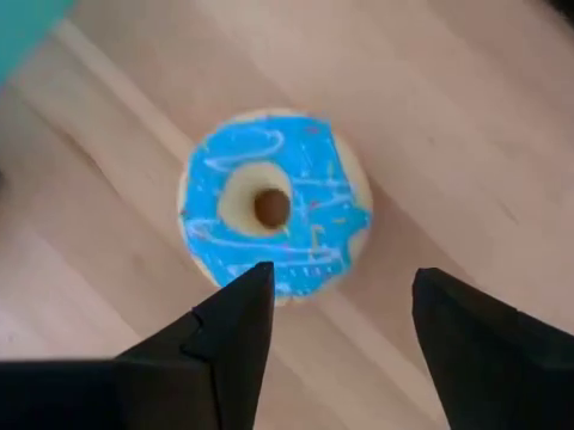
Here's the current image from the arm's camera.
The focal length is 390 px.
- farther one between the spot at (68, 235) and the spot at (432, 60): The spot at (68, 235)
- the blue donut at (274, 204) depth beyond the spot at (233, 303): 9 cm
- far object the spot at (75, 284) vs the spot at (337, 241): The spot at (75, 284)
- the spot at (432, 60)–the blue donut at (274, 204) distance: 9 cm
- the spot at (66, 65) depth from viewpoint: 20 cm
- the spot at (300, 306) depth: 19 cm
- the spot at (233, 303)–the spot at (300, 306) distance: 11 cm
